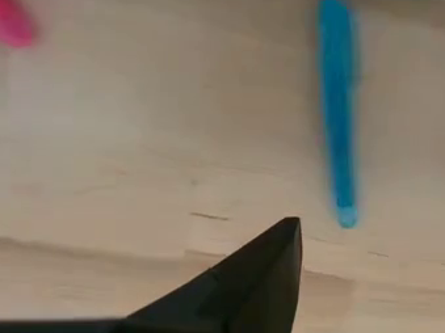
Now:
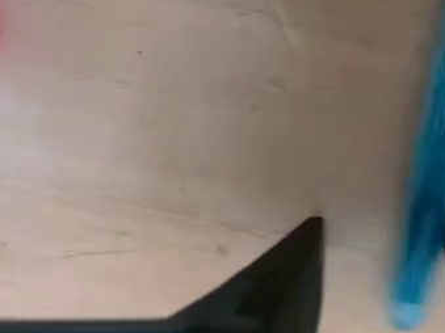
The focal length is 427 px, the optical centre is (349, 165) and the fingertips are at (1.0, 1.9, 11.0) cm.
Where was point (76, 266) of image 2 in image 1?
[87, 198]
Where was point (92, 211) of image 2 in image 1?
[97, 159]
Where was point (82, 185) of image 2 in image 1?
[90, 141]
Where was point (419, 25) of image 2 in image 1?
[304, 28]
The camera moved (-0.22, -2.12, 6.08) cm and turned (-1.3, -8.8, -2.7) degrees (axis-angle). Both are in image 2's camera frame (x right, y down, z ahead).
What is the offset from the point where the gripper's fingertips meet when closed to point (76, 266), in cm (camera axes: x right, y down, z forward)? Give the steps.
Match in image 1: (87, 198)
Lens distortion: small
Without the rotation = (87, 198) rotated by (1.3, 8.8, 2.7) degrees = (169, 176)
Shift in x = 169 - 76 = 93 px
Pixels from centre = 169 - 349 = -180 px
Depth = (focal length × move right - pixels from centre × move ahead) / shift = (427 × (-0.22) - (-180) × 6.08) / 93 = (-93.94 - (-1094.4)) / 93 = 1000.46 / 93 = 10.8 cm
Right of the camera = (x - centre x) × depth / focal length = (76 - 349) × 10.8 / 427 = -6.9 cm
Down from the camera = (y - centre y) × depth / focal length = (266 - 165) × 10.8 / 427 = 2.6 cm
Offset = (right, down, depth) - fingertips = (-6.9, 2.6, 10.8) - (1.0, 1.9, 11.0) = (-7.9, 0.7, -0.2) cm
Would closing now pinch that exact spot? no
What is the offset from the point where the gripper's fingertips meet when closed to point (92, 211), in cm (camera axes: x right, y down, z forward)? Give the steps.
Match in image 1: (97, 159)
Lens distortion: small
Without the rotation = (97, 159) rotated by (1.3, 8.8, 2.7) degrees = (179, 141)
Shift in x = 179 - 92 = 87 px
Pixels from centre = 179 - 349 = -170 px
Depth = (focal length × move right - pixels from centre × move ahead) / shift = (427 × (-0.22) - (-170) × 6.08) / 87 = (-93.94 - (-1033.6)) / 87 = 939.66 / 87 = 10.8 cm
Right of the camera = (x - centre x) × depth / focal length = (92 - 349) × 10.8 / 427 = -6.5 cm
Down from the camera = (y - centre y) × depth / focal length = (211 - 165) × 10.8 / 427 = 1.2 cm
Offset = (right, down, depth) - fingertips = (-6.5, 1.2, 10.8) - (1.0, 1.9, 11.0) = (-7.5, -0.7, -0.2) cm
Would closing now pinch that exact spot? no
